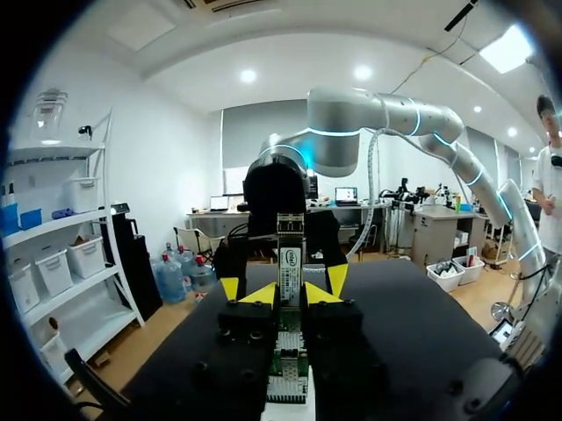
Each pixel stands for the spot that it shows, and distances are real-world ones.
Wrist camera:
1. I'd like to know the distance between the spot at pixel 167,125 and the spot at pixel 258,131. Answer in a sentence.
I'd say 1.54 metres.
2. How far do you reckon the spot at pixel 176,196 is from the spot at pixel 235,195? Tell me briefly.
Just about 1.03 metres.
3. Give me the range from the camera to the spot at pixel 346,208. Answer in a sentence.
It's 2.44 metres away.
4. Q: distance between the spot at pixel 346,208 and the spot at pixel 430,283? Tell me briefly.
Around 2.07 metres, point to point.
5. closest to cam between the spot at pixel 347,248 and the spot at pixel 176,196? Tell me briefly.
Should be the spot at pixel 176,196.
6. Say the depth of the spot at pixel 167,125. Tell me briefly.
About 1.88 metres.
